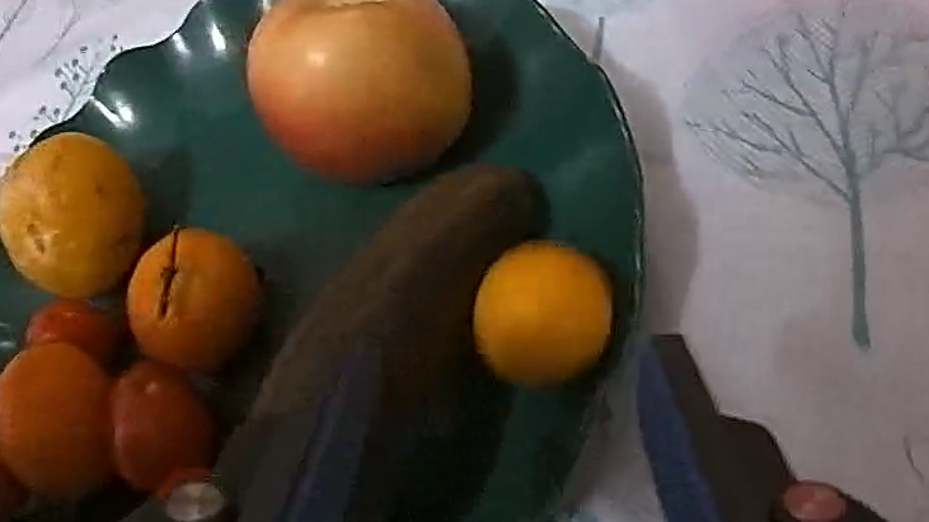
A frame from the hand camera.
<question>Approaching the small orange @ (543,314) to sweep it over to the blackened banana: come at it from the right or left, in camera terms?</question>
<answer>Right.</answer>
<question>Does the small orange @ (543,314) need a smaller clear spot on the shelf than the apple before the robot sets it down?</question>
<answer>Yes.</answer>
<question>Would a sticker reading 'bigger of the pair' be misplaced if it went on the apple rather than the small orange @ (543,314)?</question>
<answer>No.</answer>
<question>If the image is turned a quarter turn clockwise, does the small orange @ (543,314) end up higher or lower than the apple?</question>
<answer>Lower.</answer>
